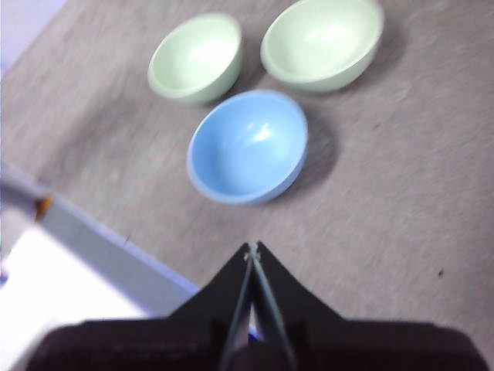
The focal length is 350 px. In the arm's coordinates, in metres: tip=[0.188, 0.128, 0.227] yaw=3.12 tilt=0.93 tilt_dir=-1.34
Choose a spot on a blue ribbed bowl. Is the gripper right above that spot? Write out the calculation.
Blue ribbed bowl: at (247, 148)
Spot straight below the gripper: (326, 329)
Error right in the image ≈ -0.076 m
Error up in the image ≈ 0.208 m
Image right, in the arm's axes = (cos(yaw), sin(yaw)) = (cos(3.12), sin(3.12)) = (-1.000, 0.022)
Image up, in the arm's axes = (-sin(yaw), cos(yaw)) = (-0.022, -1.000)
Move = error right · image right + error up · image up = -0.076 · (-1.000, 0.022) + 0.208 · (-0.022, -1.000) = (0.071, -0.210) m
Goal = tip + move = (0.188, 0.128) + (0.071, -0.210) = (0.259, -0.082) m
Length of the move = √(0.071² + (-0.210)²) = 0.222 m
Lined up (within 0.02 m)? 0.222 ≥ 0.02, so no
